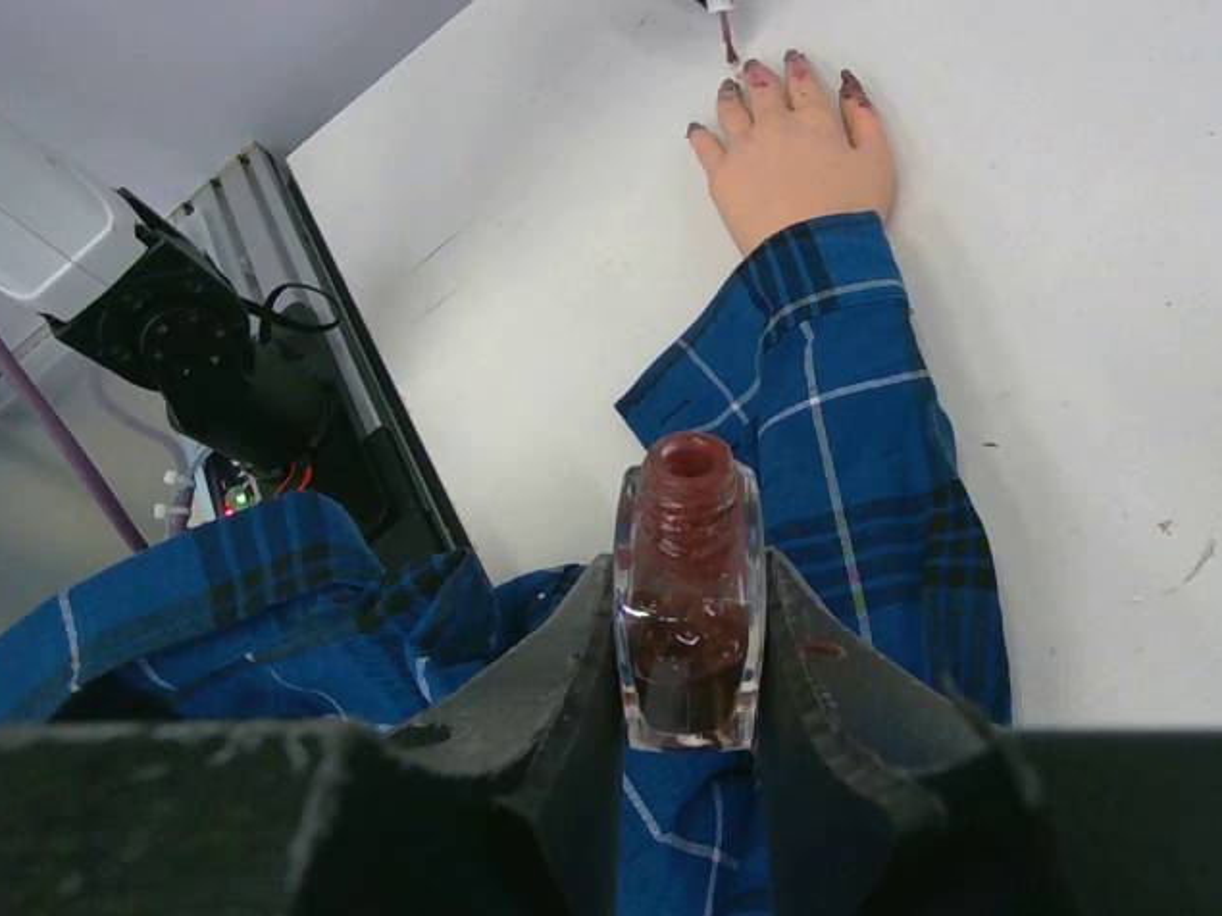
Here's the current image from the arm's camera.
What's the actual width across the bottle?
2 centimeters
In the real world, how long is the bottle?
5 centimeters
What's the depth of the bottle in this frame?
11 centimeters
